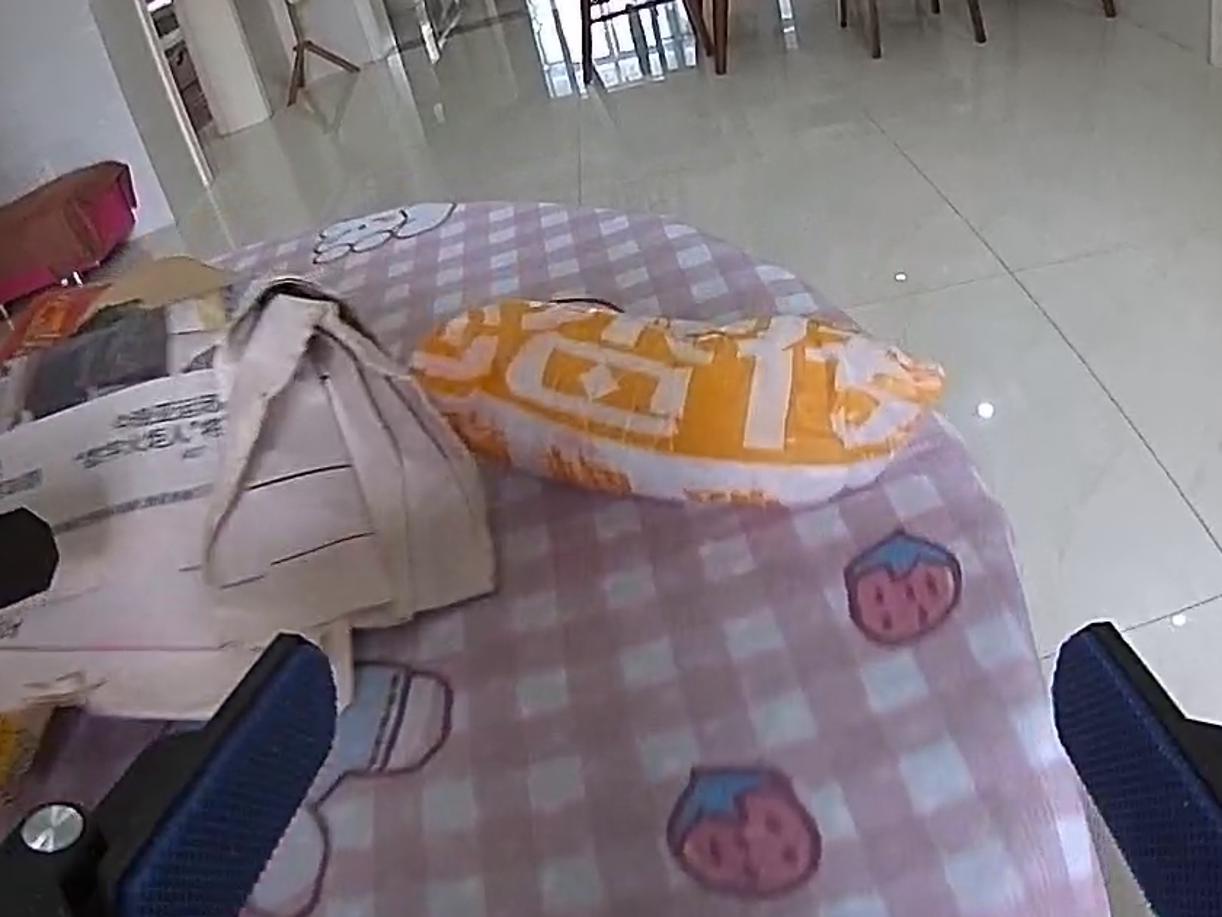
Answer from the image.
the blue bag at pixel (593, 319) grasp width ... Blue bag not found
estimated width of the orange snack bag at pixel (691, 405) ... 1.6 inches
